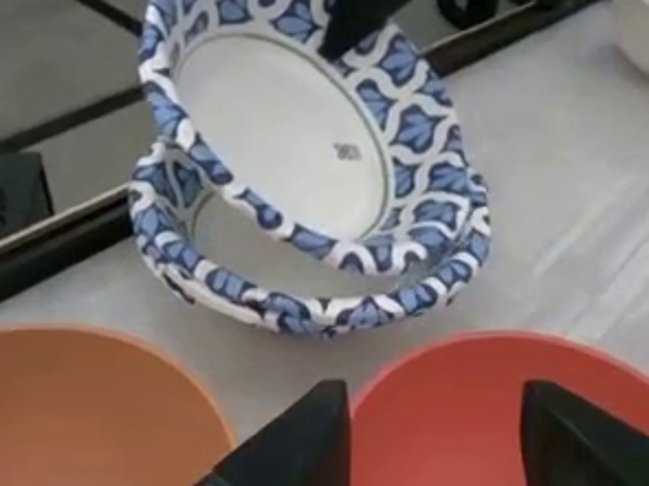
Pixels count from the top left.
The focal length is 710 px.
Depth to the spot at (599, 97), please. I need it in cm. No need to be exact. Roughly 59 centimeters from the viewpoint.
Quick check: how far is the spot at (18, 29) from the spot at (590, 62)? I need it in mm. Straight line: 1857 millimeters.
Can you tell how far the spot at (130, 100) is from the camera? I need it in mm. The camera is 1850 millimeters from the spot at (130, 100).
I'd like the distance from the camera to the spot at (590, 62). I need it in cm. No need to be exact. About 63 centimeters from the camera.
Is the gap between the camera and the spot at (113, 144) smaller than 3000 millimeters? yes
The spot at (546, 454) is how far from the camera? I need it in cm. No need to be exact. About 9 centimeters from the camera.
